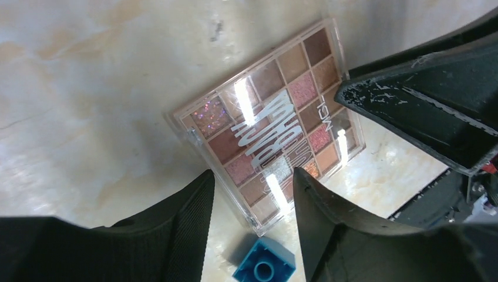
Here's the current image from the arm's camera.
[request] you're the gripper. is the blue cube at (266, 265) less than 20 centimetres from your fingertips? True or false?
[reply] true
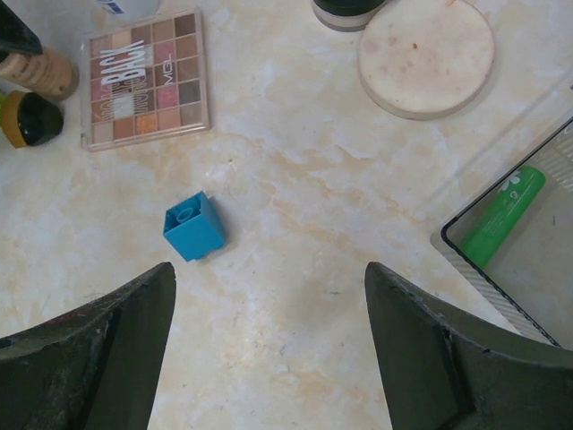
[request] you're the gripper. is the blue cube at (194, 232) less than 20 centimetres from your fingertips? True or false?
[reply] true
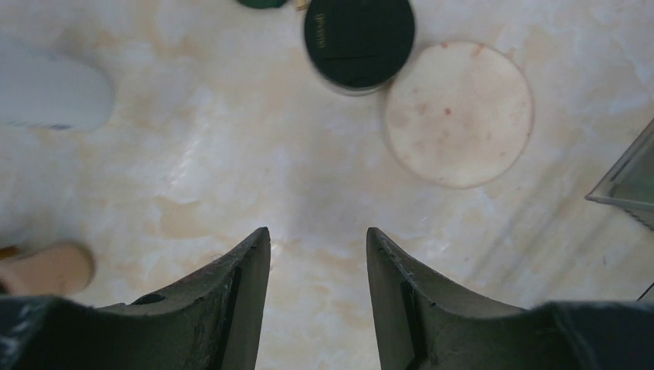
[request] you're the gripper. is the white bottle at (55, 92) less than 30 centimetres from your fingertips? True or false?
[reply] true
